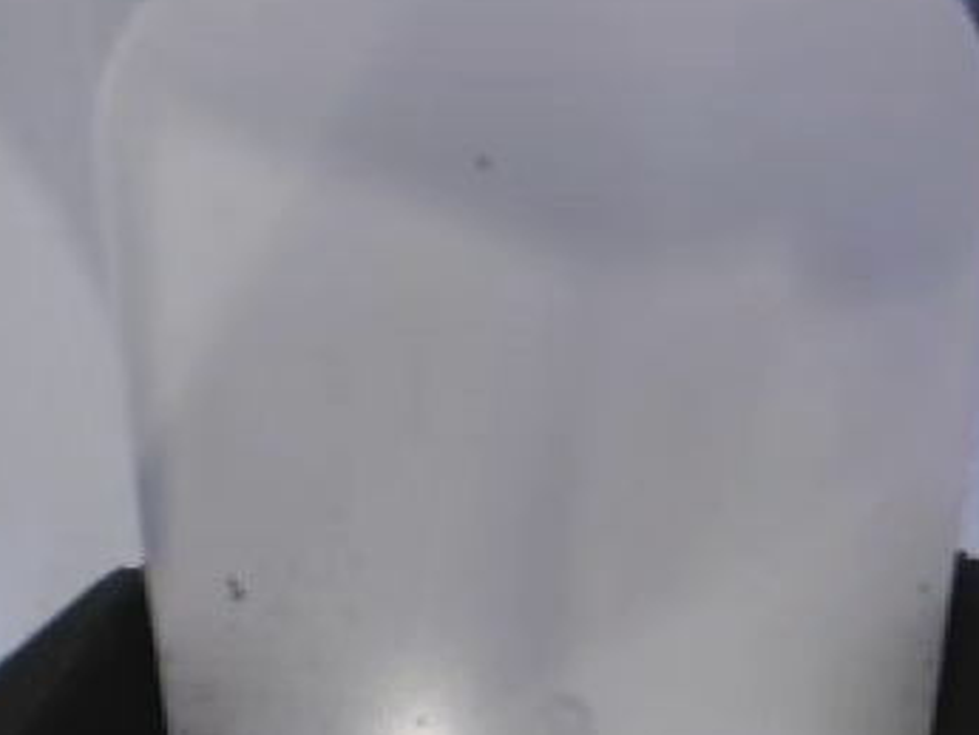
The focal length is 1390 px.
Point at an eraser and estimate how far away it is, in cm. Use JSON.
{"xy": [554, 239], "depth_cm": 9.5}
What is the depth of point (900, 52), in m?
0.092
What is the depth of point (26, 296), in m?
0.134
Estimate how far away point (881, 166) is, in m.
0.094
